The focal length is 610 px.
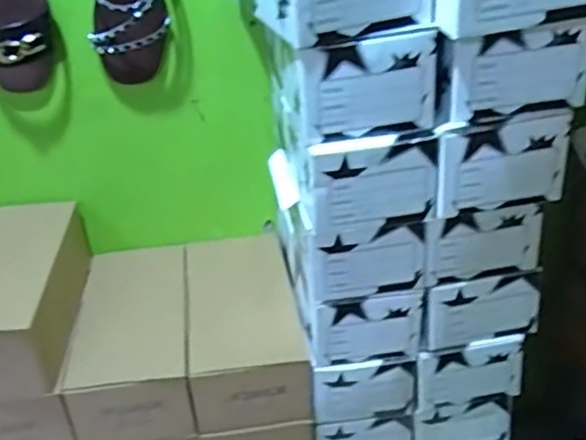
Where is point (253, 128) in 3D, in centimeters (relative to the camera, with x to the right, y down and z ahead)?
(-5.7, -12.8, 84.9)

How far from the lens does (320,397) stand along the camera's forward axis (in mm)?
730

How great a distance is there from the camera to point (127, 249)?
0.897m

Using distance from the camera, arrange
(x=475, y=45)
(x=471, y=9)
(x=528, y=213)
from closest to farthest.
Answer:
(x=471, y=9)
(x=475, y=45)
(x=528, y=213)

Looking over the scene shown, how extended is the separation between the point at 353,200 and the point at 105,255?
0.449 meters

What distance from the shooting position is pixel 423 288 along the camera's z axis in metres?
0.678

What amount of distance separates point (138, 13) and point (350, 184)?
0.325 m

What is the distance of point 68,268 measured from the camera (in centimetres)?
74.9

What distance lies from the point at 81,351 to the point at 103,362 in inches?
1.56

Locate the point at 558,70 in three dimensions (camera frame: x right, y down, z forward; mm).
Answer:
(234, -133, 569)

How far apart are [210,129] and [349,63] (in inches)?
13.66

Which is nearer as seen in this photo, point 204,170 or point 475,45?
point 475,45

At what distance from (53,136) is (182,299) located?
27.8 cm

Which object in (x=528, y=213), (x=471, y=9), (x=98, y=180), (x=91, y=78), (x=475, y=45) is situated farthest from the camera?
(x=98, y=180)

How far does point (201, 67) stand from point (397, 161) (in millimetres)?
336

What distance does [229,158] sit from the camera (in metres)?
0.868

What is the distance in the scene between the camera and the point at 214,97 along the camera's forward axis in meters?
0.813

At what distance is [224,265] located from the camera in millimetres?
859

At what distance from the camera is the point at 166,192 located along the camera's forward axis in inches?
34.39

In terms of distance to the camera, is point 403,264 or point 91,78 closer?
point 403,264

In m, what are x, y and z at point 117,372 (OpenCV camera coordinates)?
(-0.200, 0.173, 0.679)

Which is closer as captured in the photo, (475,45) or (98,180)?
(475,45)

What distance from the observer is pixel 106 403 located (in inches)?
26.72
